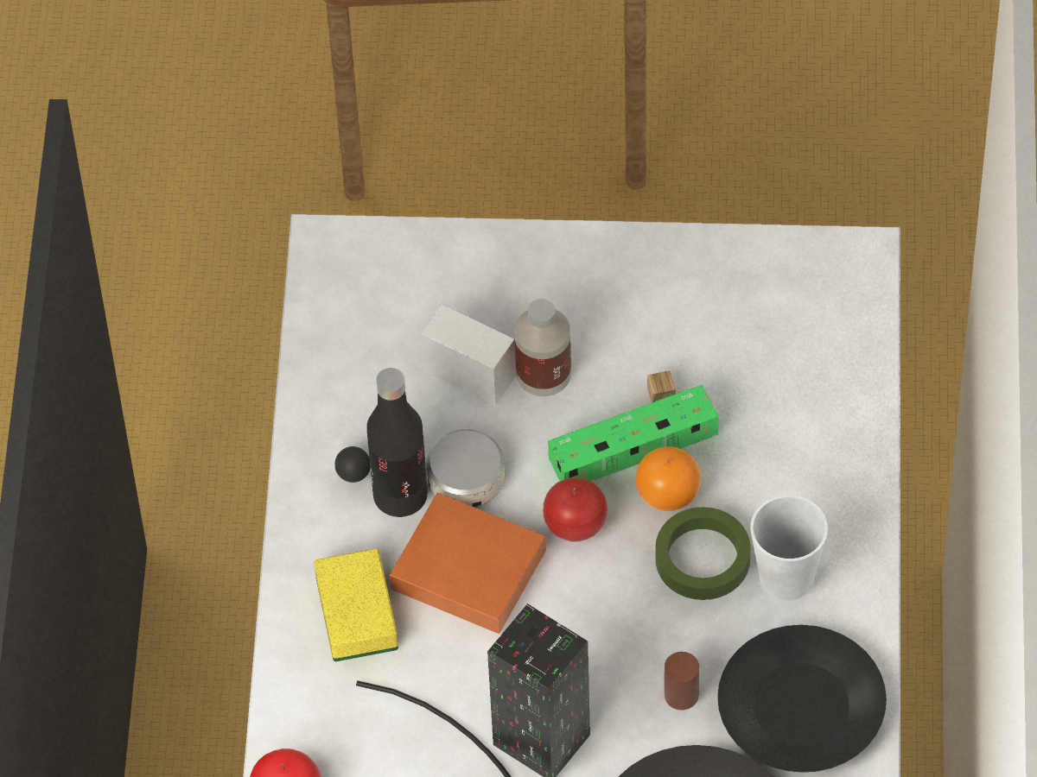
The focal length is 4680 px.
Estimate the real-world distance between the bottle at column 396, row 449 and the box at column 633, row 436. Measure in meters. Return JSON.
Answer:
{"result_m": 0.28}
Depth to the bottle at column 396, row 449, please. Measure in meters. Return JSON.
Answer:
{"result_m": 5.01}
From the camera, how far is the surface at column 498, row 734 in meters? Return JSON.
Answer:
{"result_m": 4.94}
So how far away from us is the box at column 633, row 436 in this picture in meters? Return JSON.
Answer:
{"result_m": 5.13}
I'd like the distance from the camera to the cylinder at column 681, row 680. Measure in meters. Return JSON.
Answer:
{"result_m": 4.94}
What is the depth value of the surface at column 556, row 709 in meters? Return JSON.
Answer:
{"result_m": 4.83}
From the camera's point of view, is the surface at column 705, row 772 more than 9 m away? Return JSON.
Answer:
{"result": false}
